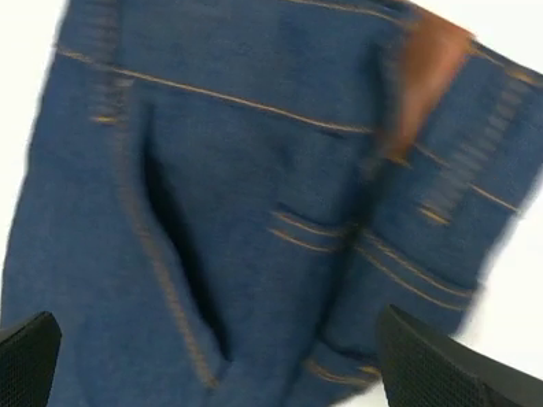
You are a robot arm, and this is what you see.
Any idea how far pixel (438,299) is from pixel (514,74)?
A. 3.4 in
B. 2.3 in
A
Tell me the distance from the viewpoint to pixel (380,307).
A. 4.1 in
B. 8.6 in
B
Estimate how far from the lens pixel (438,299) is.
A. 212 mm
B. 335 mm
A
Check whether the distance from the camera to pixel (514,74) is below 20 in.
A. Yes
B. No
A
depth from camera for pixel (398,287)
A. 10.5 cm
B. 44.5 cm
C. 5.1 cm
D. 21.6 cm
D
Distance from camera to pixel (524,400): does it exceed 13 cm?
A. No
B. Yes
A
